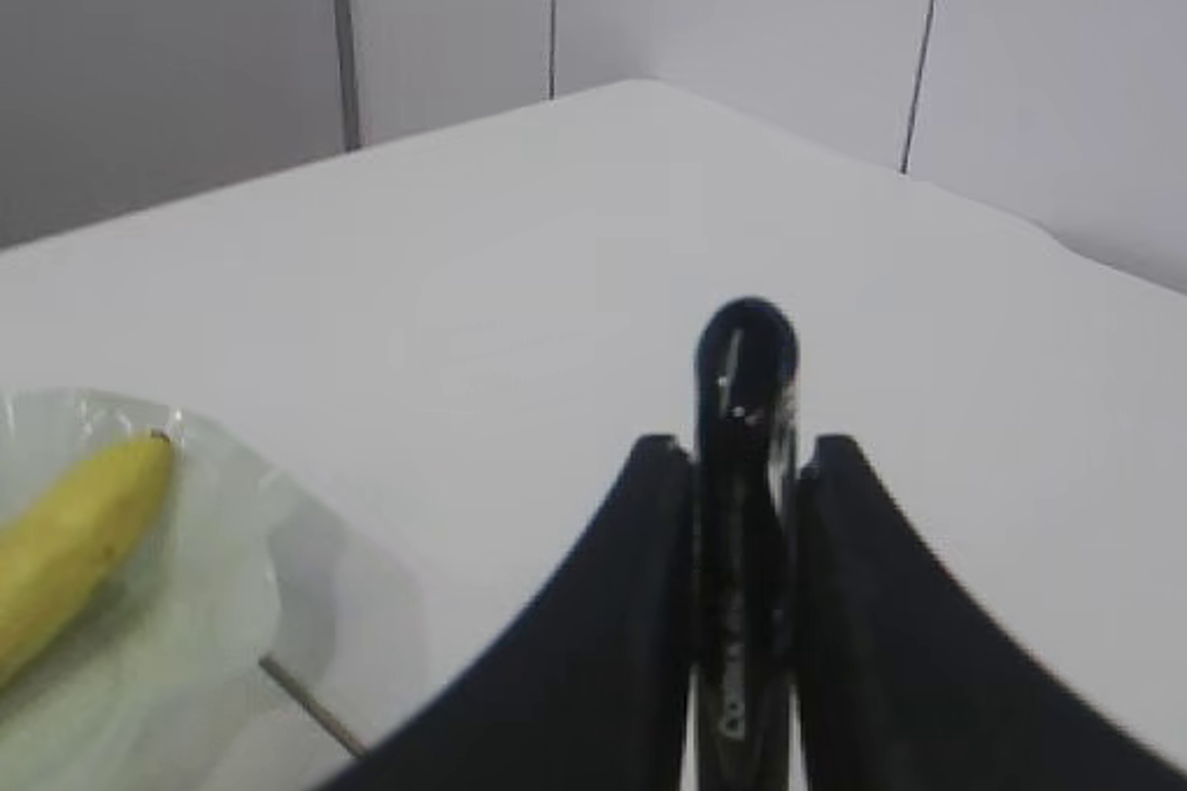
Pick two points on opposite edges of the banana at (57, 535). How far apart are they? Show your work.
Real size ≈ 3.9 cm
Endpoints: (30, 508), (102, 580)
Size in the image = √((102 − 30)² + (580 − 508)²) = 102 px
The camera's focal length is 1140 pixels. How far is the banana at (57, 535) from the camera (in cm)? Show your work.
Distance from the camera = focal length × real size ÷ size in the image = 1140 × 3.9 ÷ 102 = 43.6 cm
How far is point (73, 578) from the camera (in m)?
0.426
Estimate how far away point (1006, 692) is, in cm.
7.3
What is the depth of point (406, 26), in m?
1.393
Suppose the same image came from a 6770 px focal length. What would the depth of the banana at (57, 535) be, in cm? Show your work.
Distance from the camera = focal length × real size ÷ size in the image = 6770 × 3.9 ÷ 102 = 258.9 cm
